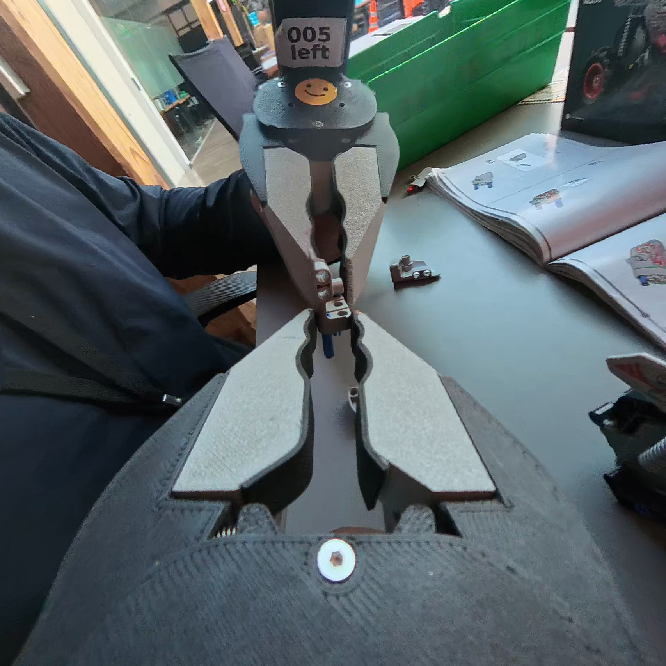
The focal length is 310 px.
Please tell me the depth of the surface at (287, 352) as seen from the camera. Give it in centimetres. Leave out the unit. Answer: 10.5
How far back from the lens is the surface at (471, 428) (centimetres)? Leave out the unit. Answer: 7.7
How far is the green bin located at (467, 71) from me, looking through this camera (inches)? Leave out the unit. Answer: 14.4
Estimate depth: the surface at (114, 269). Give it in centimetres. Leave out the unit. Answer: 26.5
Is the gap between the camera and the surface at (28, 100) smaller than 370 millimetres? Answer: nope
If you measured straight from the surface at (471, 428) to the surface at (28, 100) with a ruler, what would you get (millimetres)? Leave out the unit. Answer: 1139
